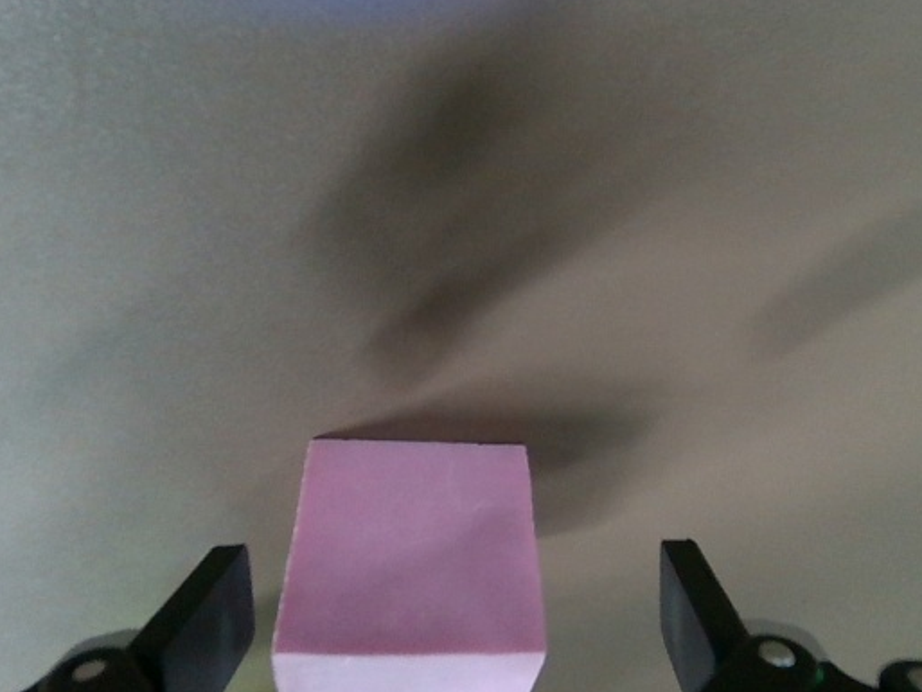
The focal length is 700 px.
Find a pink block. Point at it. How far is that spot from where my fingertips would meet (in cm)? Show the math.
Where the fingertips would meet: at (458, 550), depth ≈ 16.4 cm
Pink block: at (410, 626), depth ≈ 16.1 cm
Ahead = object depth - fingertip depth = 16.1 - 16.4 = -0.3 cm
Right of the fingertips ≈ -1.1 cm
Down from the fingertips ≈ 1.7 cm
Straight-line distance = sqrt(ahead^2 + right^2 + down^2) = sqrt((-0.3)^2 + (-1.1)^2 + 1.7^2) = 2.0 cm
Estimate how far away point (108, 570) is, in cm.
23.5
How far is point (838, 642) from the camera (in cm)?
33.7
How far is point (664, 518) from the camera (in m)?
0.24
